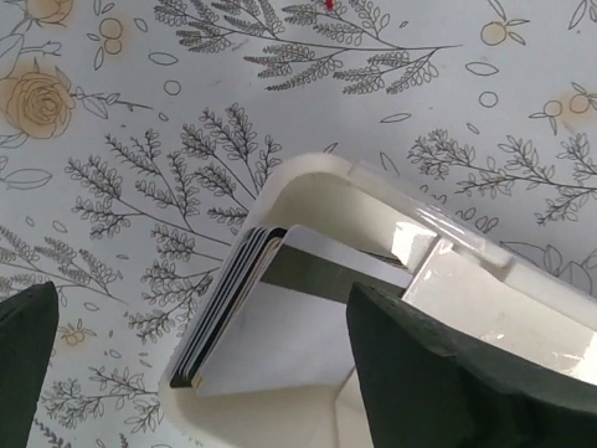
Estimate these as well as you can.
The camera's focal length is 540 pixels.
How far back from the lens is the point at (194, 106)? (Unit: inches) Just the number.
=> 8.0
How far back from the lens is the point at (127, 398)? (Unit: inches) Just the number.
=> 9.0
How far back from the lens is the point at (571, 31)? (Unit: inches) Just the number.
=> 8.0
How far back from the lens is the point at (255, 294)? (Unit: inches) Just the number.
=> 6.2
